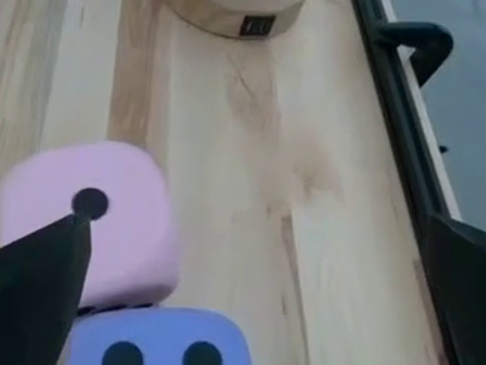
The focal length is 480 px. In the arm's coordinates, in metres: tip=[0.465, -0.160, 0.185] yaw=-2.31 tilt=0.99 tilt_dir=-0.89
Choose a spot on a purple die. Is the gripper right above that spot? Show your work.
Purple die: at (159, 358)
Going straight down, the gripper lands at: (177, 347)
Gap right in the picture ≈ -0.007 m
Gap up in the picture ≈ -0.004 m
Picture right, in the arm's axes = (cos(yaw), sin(yaw)) = (cos(-2.31), sin(-2.31)) = (-0.674, -0.739)
Picture up, in the arm's axes = (-sin(yaw), cos(yaw)) = (0.739, -0.674)
Move = gap right × picture right + gap up × picture up = -0.007 × (-0.674, -0.739) + (-0.004) × (0.739, -0.674) = (0.002, 0.008) m
New position = tip + move = (0.465, -0.160) + (0.002, 0.008) = (0.467, -0.152) m
Distance to move = √(0.002² + 0.008²) = 0.008 m
Lined up (within 0.02 m)? 0.008 < 0.02, so yes
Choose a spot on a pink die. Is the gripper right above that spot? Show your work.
Pink die: at (100, 180)
Going straight down, the gripper lands at: (177, 347)
Gap right in the picture ≈ -0.042 m
Gap up in the picture ≈ 0.074 m
Picture right, in the arm's axes = (cos(yaw), sin(yaw)) = (cos(-2.31), sin(-2.31)) = (-0.674, -0.739)
Picture up, in the arm's axes = (-sin(yaw), cos(yaw)) = (0.739, -0.674)
Move = gap right × picture right + gap up × picture up = -0.042 × (-0.674, -0.739) + 0.074 × (0.739, -0.674) = (0.083, -0.019) m
New position = tip + move = (0.465, -0.160) + (0.083, -0.019) = (0.548, -0.179) m
Distance to move = √(0.083² + (-0.019)²) = 0.085 m
Lined up (within 0.02 m)? 0.085 ≥ 0.02, so no
